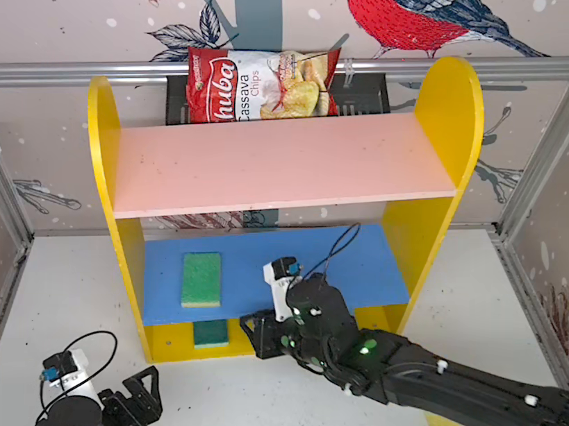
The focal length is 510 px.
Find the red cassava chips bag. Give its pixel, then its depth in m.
(225, 86), 0.883 m
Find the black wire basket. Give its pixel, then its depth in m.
(358, 91), 0.950 m
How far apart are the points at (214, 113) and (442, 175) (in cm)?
39.9
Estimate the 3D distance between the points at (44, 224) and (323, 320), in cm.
88.0
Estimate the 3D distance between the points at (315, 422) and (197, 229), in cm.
56.6
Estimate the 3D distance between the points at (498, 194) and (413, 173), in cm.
58.4
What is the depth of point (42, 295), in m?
1.126
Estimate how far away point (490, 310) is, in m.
1.083
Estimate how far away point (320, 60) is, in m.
0.870
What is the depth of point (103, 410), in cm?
65.5
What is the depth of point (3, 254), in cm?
123.1
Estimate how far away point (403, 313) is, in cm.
95.8
